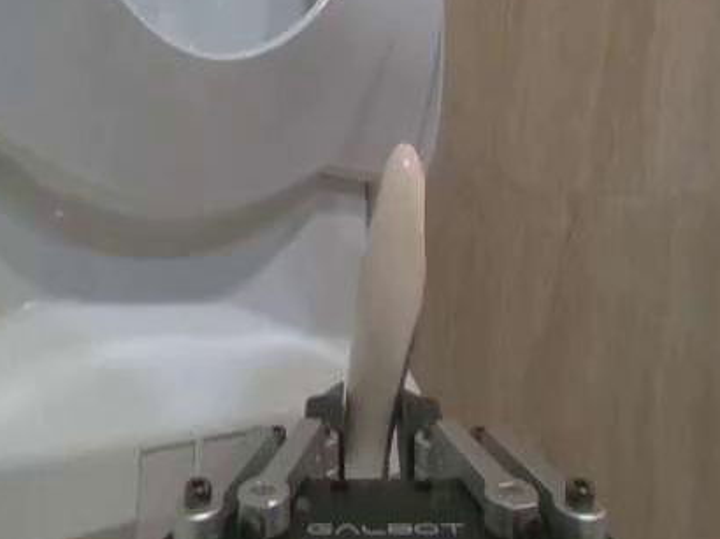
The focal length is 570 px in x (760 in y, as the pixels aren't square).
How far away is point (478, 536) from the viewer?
0.12m

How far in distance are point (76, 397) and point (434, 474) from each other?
0.614 ft

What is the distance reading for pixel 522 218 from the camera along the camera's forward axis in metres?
0.72

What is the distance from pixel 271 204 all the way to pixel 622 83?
460mm

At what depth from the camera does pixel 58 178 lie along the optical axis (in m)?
0.27

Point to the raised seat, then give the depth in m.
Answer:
(134, 143), 0.280 m

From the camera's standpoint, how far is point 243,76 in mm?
309

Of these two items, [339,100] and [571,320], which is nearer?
[339,100]

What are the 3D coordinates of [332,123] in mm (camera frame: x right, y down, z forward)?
(-18, -70, 361)

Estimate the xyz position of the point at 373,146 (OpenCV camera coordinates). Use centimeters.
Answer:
(0.9, -6.3, 38.8)

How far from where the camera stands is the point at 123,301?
31.6 cm

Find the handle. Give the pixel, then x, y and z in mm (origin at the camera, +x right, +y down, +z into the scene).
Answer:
(390, 283), at (10, 3, 195)

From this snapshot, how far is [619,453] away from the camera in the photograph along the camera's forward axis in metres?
0.64

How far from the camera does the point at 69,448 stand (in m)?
0.25

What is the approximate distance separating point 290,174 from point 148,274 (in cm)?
9.4

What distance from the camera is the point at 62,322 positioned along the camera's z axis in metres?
0.29

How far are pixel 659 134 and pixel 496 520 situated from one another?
58.3cm

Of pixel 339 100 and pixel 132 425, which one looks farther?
pixel 339 100

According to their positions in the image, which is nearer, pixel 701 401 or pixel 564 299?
pixel 701 401
